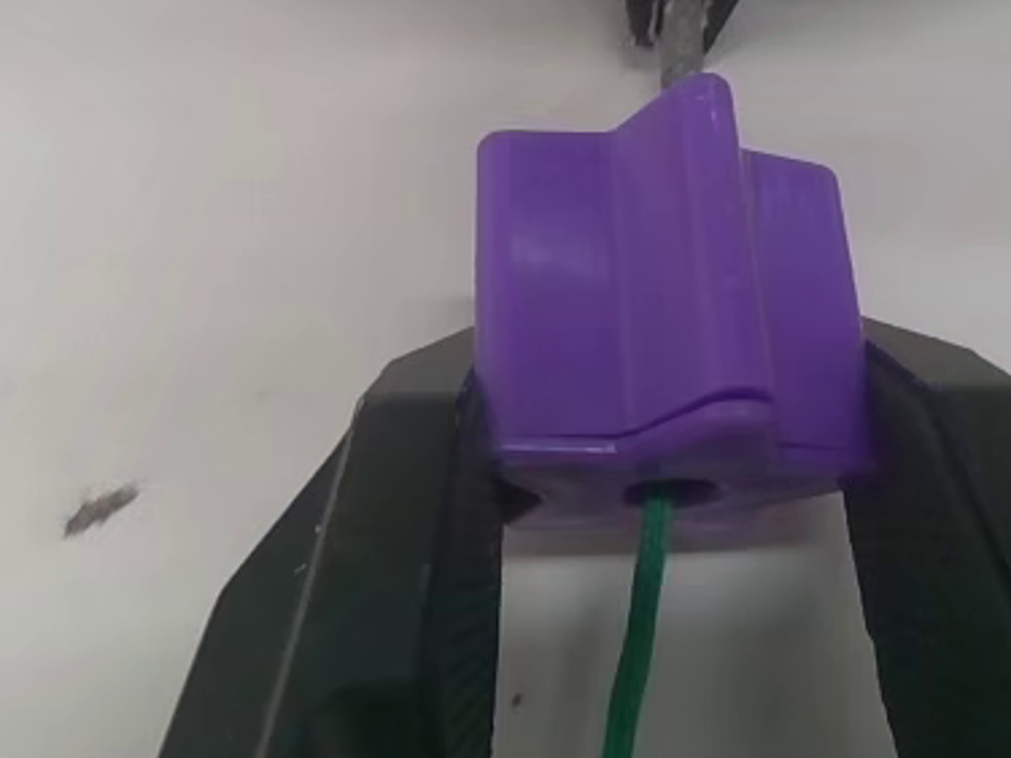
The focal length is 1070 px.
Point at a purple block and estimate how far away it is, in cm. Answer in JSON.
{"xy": [667, 287], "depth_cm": 8.1}
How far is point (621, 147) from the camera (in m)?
0.093
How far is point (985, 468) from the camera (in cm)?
6.8
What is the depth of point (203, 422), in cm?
10.4
